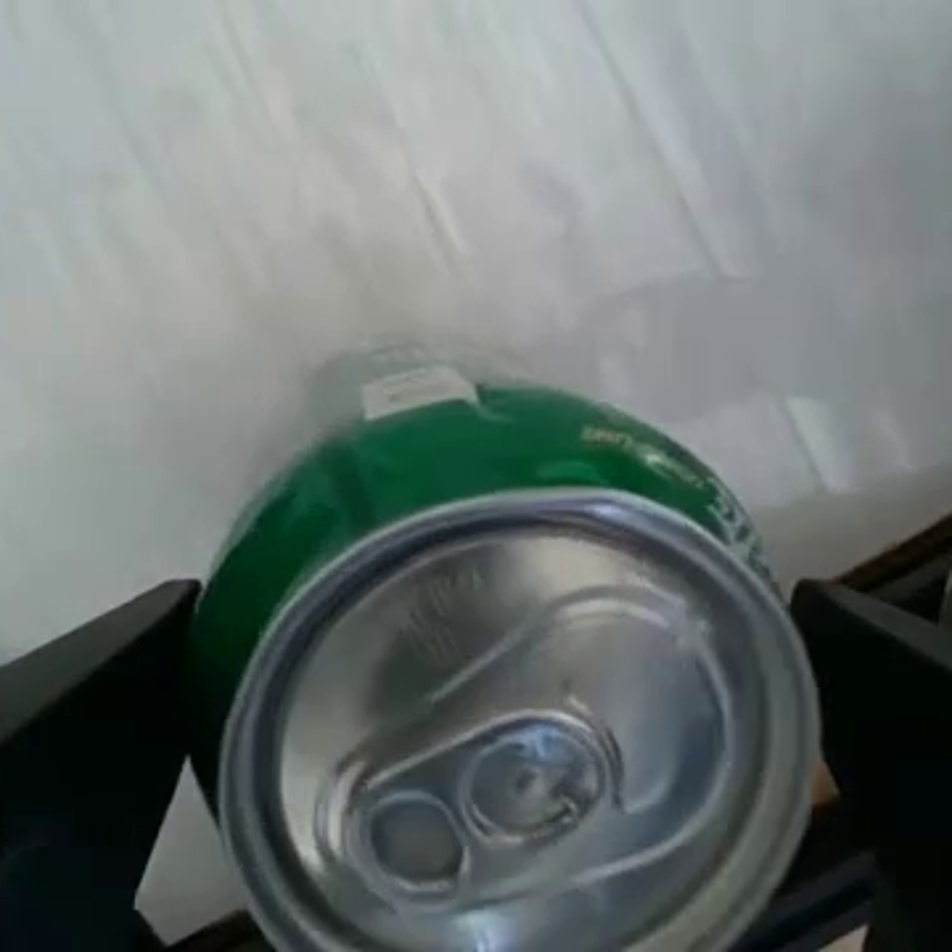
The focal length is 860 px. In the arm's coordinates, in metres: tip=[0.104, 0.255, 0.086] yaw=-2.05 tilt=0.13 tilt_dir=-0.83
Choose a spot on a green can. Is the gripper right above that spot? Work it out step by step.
Green can: pixel (509, 715)
Spot straight below the gripper: (511, 621)
Offset right in the picture ≈ -0.004 m
Offset up in the picture ≈ 0.005 m (measured parallel to the ground, though from here the point appears below the landing spot)
Picture right, in the arm's axes = (cos(yaw), sin(yaw)) = (cos(-2.05), sin(-2.05)) = (-0.461, -0.887)
Picture up, in the arm's axes = (-sin(yaw), cos(yaw)) = (0.887, -0.461)
Move = offset right × picture right + offset up × picture up = -0.004 × (-0.461, -0.887) + 0.005 × (0.887, -0.461) = (0.006, 0.001) m
New position = tip + move = (0.104, 0.255) + (0.006, 0.001) = (0.110, 0.256) m
Distance to move = √(0.006² + 0.001²) = 0.006 m
Lined up (within 0.02 m)? 0.006 < 0.02, so yes
